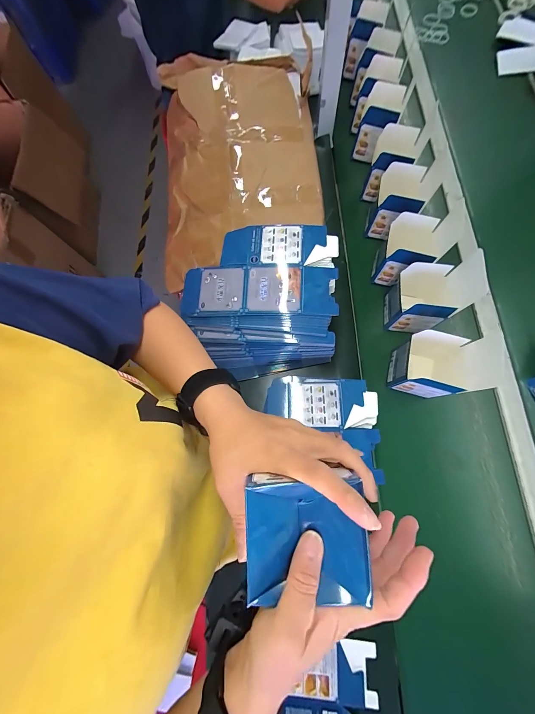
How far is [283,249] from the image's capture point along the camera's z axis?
1.462ft

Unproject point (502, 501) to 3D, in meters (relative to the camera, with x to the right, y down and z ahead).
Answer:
(0.401, 0.242, 0.483)

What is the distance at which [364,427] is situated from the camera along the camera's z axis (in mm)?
467

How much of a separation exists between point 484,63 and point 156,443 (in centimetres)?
120.4

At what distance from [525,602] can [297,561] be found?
522 mm

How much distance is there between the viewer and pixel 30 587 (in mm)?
150

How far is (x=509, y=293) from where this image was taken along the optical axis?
0.77m

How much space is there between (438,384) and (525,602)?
369mm

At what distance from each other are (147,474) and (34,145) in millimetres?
1744

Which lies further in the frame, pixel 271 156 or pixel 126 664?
pixel 271 156

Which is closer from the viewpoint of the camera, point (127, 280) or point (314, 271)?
point (127, 280)

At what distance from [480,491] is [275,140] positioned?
0.78 m

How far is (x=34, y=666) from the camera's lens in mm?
145

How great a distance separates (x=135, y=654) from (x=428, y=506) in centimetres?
50.7

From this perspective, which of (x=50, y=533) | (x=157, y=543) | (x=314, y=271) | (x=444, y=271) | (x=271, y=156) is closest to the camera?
(x=50, y=533)

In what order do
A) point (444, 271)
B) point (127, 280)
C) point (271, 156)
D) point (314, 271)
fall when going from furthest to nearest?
point (271, 156) → point (444, 271) → point (314, 271) → point (127, 280)

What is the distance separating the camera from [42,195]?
1.30 m

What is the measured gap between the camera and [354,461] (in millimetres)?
215

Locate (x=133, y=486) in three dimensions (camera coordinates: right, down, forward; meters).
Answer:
(-0.091, 0.087, 0.194)

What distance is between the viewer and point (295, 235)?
447 mm

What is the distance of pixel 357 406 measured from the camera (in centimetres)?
46.7

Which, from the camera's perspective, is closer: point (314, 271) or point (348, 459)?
point (348, 459)

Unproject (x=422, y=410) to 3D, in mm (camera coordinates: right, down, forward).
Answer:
(300, 99, 539)
